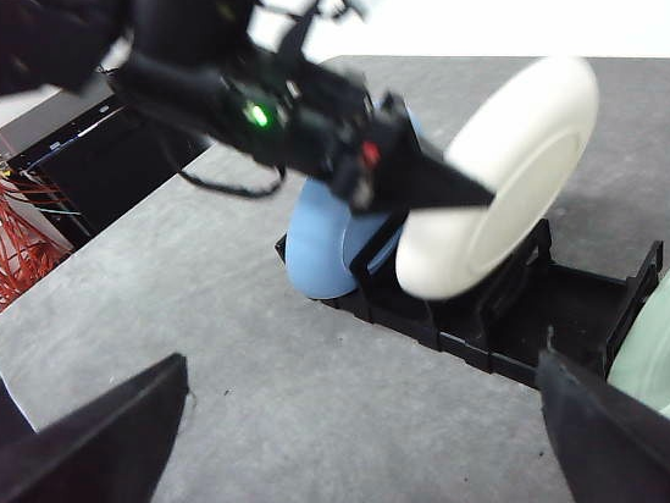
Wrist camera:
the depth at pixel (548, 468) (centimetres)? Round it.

38 cm.

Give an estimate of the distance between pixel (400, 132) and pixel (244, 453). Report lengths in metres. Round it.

0.33 m.

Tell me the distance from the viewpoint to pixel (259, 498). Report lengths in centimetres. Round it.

45 cm.

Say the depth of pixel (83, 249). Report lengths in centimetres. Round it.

89 cm.

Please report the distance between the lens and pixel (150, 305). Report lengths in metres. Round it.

0.71 m.

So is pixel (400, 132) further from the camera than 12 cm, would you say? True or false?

True.

